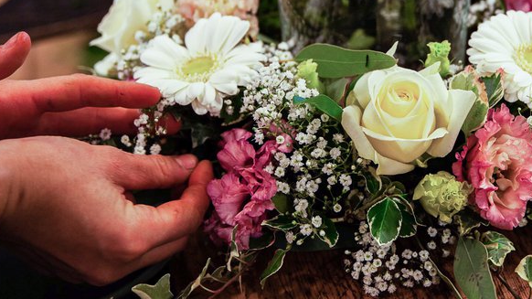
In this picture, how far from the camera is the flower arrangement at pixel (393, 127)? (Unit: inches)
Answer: 26.6 in
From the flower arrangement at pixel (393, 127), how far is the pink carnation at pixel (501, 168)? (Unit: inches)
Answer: 2.6 in
